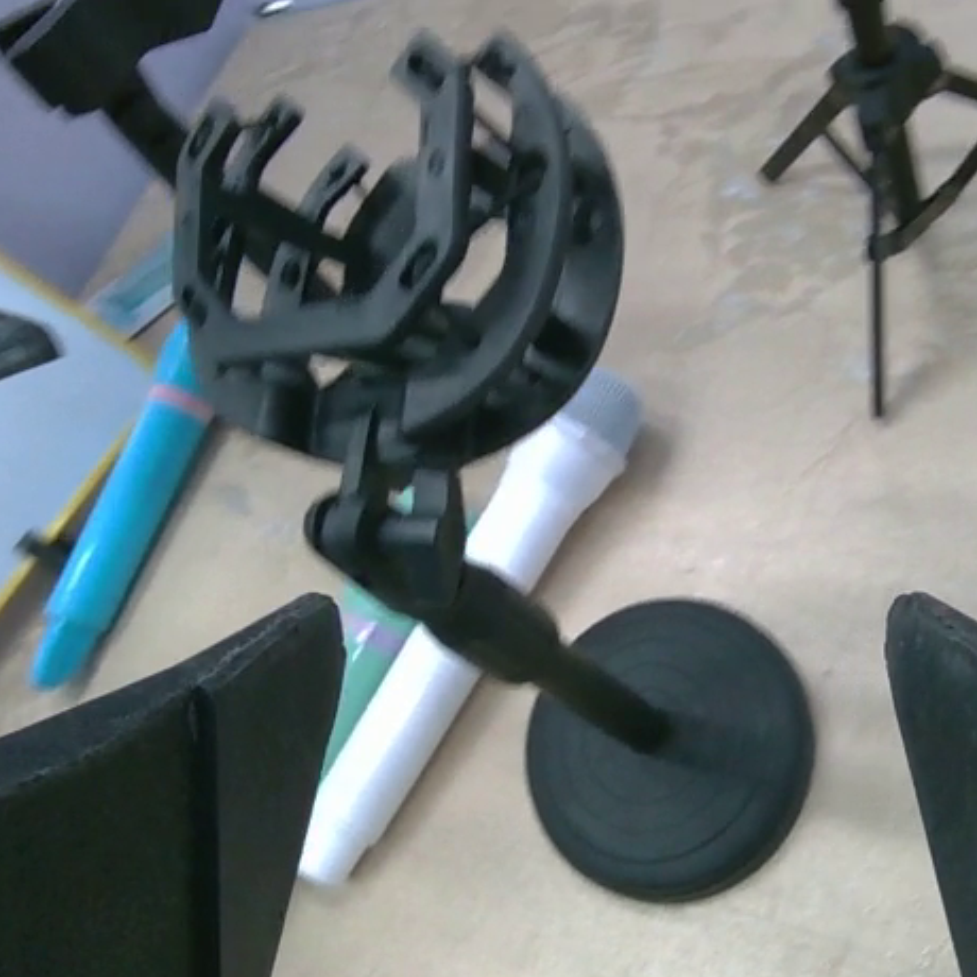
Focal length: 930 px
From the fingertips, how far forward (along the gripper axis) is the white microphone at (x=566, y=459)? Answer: 17.0 centimetres
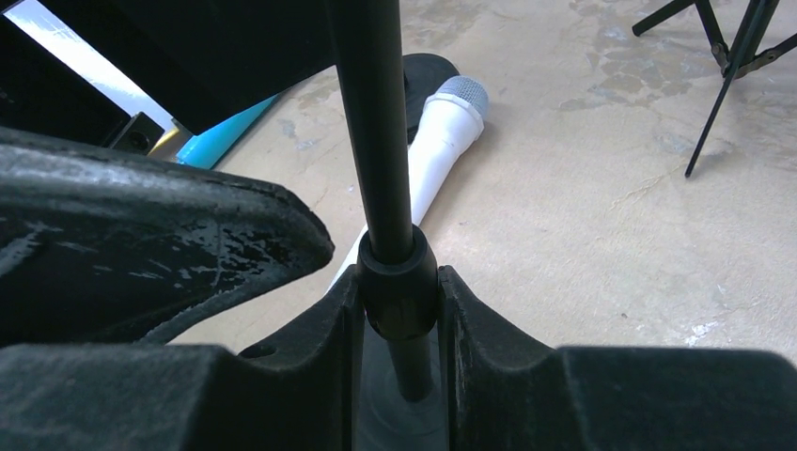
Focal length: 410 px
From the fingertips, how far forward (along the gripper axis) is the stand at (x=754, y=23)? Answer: 15.1 centimetres
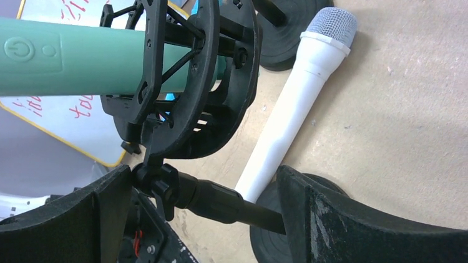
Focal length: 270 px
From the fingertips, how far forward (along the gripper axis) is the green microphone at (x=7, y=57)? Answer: 1.0 centimetres
